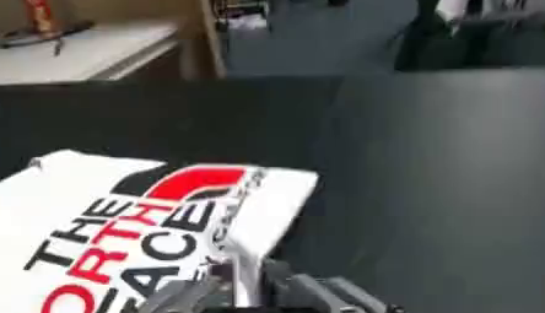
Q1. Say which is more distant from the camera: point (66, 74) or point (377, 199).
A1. point (66, 74)

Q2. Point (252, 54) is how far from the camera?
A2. It's roughly 377.0 centimetres from the lens.

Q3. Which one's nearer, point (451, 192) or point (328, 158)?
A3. Closer: point (451, 192)

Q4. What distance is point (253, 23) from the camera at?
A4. Point (253, 23) sits about 467.1 centimetres away.

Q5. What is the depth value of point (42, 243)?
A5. Depth: 26.8 centimetres.

